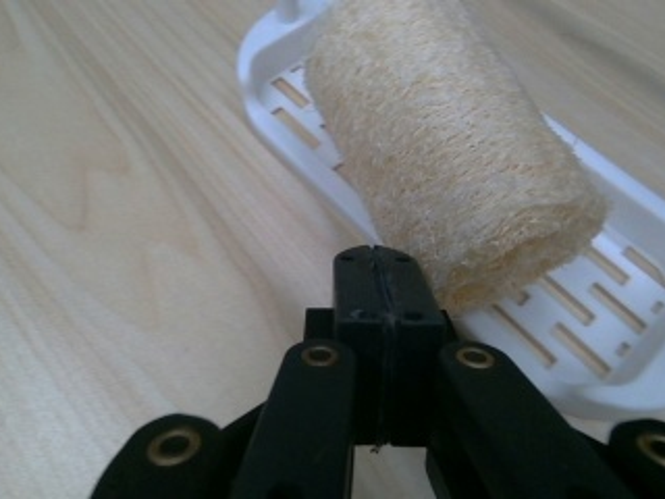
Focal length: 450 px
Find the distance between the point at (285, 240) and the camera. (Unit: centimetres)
13.7 centimetres
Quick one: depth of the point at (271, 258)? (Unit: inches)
5.3 inches
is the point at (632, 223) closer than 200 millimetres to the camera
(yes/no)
yes
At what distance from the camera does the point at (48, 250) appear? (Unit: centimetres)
13.4 centimetres
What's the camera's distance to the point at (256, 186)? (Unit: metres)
0.145 metres
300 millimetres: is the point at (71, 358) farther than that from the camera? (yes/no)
no
